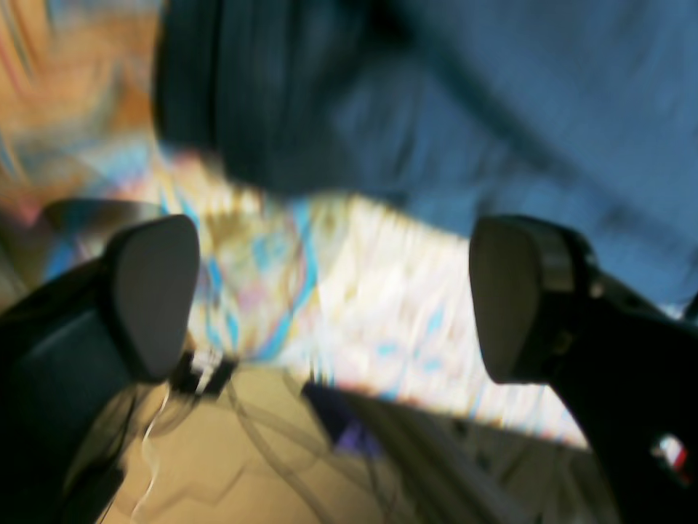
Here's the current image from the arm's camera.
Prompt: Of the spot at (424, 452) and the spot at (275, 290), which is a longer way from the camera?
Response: The spot at (424, 452).

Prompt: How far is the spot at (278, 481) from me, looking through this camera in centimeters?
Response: About 121.5 cm.

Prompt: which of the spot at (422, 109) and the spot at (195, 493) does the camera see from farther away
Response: The spot at (195, 493).

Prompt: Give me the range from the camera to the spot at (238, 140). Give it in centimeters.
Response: About 13.0 cm.

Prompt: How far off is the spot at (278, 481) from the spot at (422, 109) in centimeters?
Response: About 131.9 cm.

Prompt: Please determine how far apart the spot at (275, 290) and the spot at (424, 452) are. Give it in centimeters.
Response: About 35.6 cm.

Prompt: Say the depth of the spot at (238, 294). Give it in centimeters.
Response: About 15.0 cm.

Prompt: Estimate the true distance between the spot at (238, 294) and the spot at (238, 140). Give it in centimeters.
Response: About 5.6 cm.

